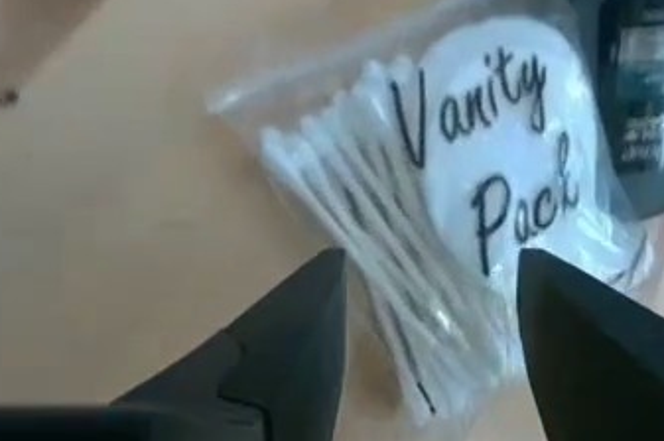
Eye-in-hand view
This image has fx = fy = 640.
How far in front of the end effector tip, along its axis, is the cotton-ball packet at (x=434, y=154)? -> 2.7 centimeters
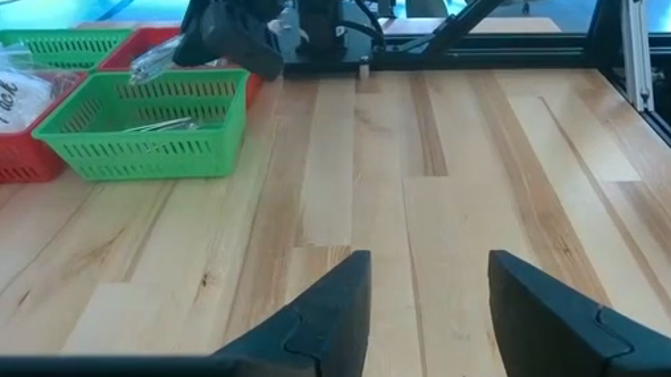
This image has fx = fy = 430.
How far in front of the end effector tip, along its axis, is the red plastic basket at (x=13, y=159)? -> 24.5 centimeters
